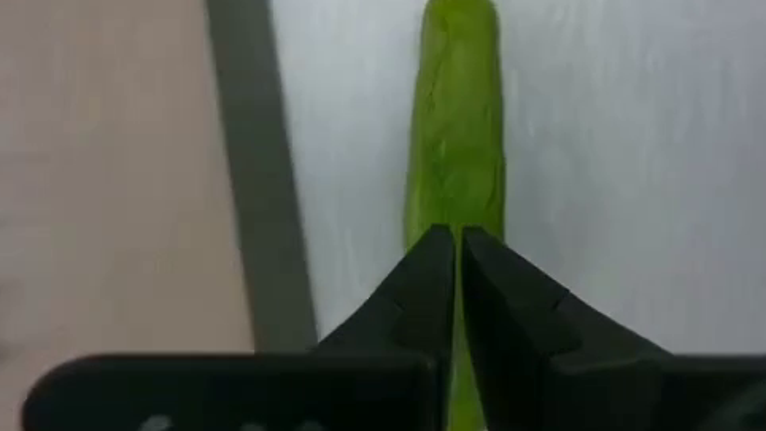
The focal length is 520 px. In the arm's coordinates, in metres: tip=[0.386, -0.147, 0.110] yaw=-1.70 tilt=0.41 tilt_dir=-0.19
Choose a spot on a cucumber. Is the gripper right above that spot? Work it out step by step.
Cucumber: pixel (458, 158)
Spot straight below the gripper: (432, 220)
Offset right in the picture ~ 0.007 m
Offset up in the picture ~ 0.023 m
Picture right, in the arm's axes = (cos(yaw), sin(yaw)) = (cos(-1.70), sin(-1.70)) = (-0.129, -0.992)
Picture up, in the arm's axes = (-sin(yaw), cos(yaw)) = (0.992, -0.129)
Move = offset right * picture right + offset up * picture up = 0.007 * (-0.129, -0.992) + 0.023 * (0.992, -0.129) = (0.022, -0.010) m
Target = tip + move = (0.386, -0.147) + (0.022, -0.010) = (0.408, -0.157) m
Length of the move = sqrt(0.022**2 + (-0.010)**2) = 0.024 m
Lined up (within 0.02 m)? 0.024 >= 0.02, so no
